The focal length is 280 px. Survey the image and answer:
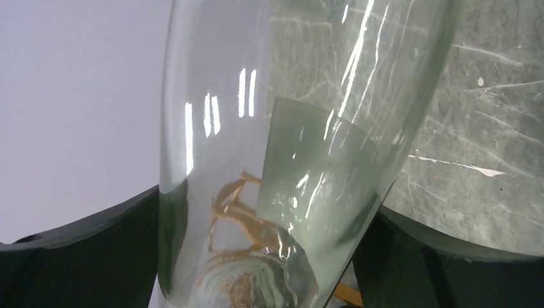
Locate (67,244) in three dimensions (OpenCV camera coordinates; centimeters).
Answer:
(-5.1, 2.2, 6.8)

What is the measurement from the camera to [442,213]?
309 millimetres

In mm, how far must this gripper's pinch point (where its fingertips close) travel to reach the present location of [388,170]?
266

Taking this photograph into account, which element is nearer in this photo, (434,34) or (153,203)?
(153,203)

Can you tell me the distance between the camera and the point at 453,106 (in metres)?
0.29

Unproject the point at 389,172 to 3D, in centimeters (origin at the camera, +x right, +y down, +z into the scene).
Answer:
(15.6, 2.3, 36.5)

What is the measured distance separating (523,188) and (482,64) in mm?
121

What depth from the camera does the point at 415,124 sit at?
13.09 inches

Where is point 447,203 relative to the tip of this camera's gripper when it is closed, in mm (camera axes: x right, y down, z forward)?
(201, 36, 155)

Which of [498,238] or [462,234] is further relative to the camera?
[462,234]

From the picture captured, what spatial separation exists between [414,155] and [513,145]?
0.10 meters

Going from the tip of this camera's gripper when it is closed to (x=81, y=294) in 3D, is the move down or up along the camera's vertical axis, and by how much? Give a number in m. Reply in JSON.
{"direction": "down", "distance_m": 0.019}

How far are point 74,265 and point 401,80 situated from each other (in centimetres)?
34.2

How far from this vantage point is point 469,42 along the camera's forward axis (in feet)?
0.90

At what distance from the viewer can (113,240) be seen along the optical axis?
8.7 centimetres

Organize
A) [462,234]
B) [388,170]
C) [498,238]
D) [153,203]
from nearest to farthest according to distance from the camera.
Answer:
1. [153,203]
2. [498,238]
3. [462,234]
4. [388,170]

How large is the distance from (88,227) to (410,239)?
0.10m

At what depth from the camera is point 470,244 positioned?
2.97 inches

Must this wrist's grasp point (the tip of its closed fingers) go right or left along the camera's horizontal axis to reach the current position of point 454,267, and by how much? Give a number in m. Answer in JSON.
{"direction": "right", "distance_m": 0.044}

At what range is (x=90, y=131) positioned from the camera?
552 mm

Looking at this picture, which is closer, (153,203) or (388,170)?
(153,203)

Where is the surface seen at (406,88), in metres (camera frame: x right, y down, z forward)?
(0.159, -0.079, 0.323)

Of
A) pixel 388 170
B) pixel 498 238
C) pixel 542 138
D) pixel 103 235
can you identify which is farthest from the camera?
pixel 388 170

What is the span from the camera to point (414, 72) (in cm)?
31.7

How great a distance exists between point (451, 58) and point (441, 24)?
0.131 ft

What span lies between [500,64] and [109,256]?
0.33m

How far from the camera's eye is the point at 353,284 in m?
0.39
